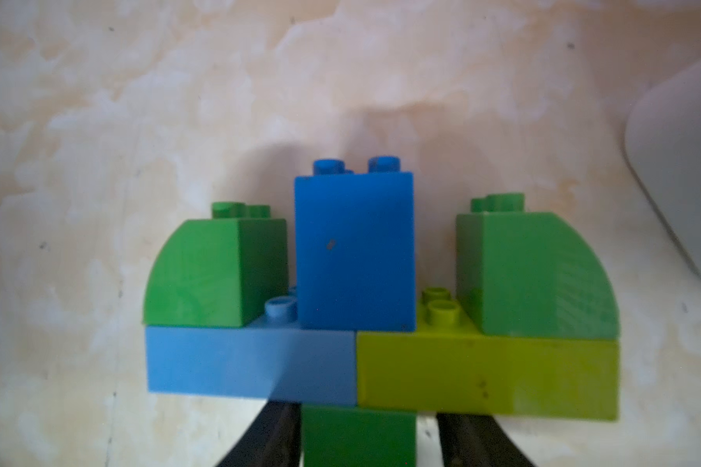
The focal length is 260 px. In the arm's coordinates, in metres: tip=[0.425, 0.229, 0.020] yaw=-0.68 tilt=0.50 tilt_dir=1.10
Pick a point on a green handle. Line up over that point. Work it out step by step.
Green handle: pixel (358, 440)
Going straight down, the gripper lands at: (367, 378)
Error right in the image ≈ 0.000 m
Error up in the image ≈ -0.002 m
Image right, in the arm's axes = (cos(yaw), sin(yaw)) = (cos(-0.68), sin(-0.68)) = (0.778, -0.629)
Image up, in the arm's axes = (-sin(yaw), cos(yaw)) = (0.629, 0.778)
Move = error right * image right + error up * image up = 0.000 * (0.778, -0.629) + (-0.002) * (0.629, 0.778) = (-0.001, -0.002) m
Target = tip + move = (0.425, 0.229) + (-0.001, -0.002) = (0.424, 0.227) m
Length of the move = sqrt((-0.001)^2 + (-0.002)^2) = 0.002 m
Lined up to begin with (within 0.02 m)? 0.002 < 0.02, so yes
